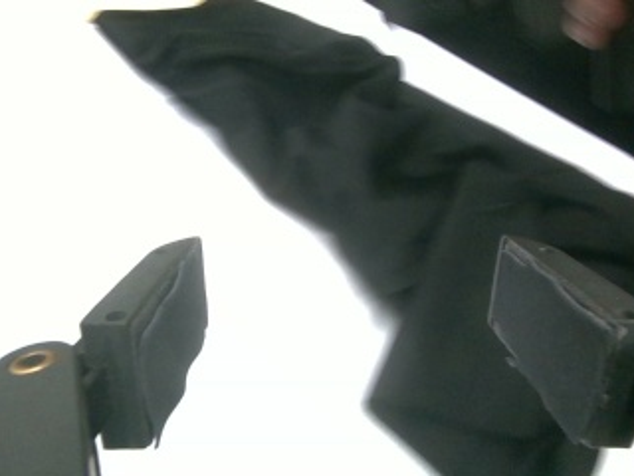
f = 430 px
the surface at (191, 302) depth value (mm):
90
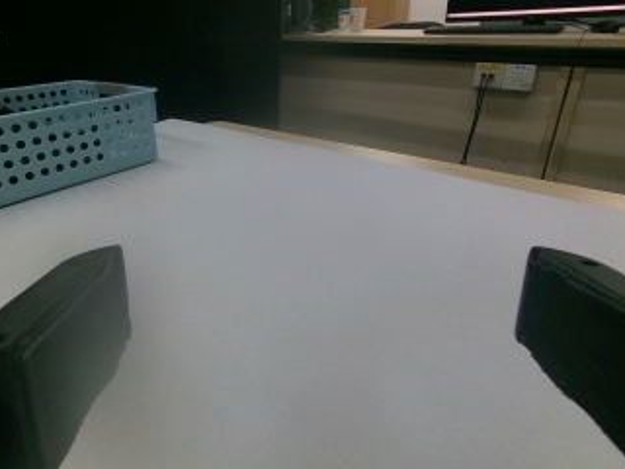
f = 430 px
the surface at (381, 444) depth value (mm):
178
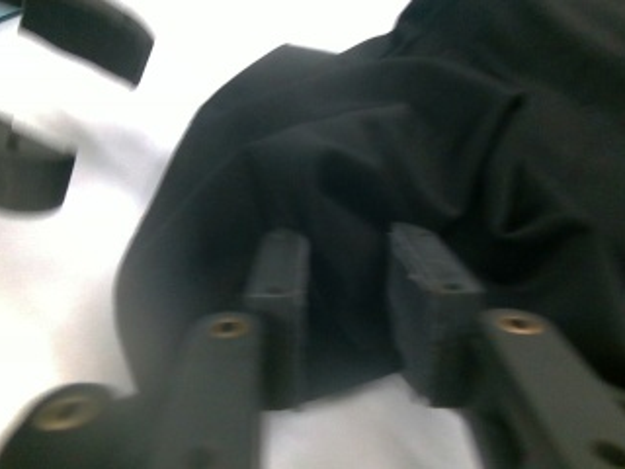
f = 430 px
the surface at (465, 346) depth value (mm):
71
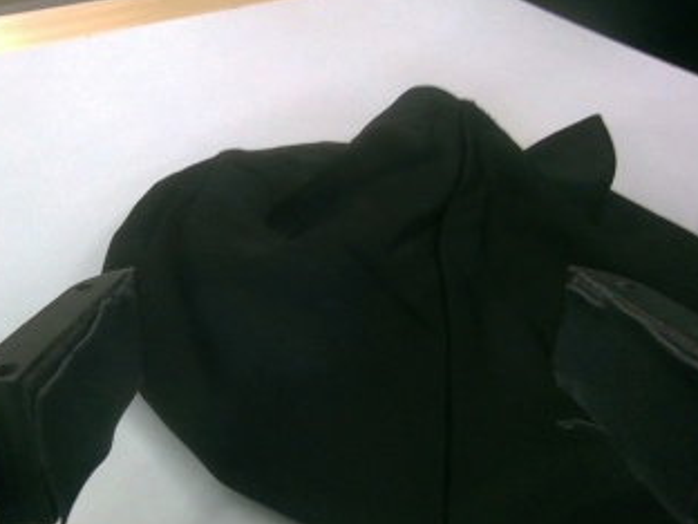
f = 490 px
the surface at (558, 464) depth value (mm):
138
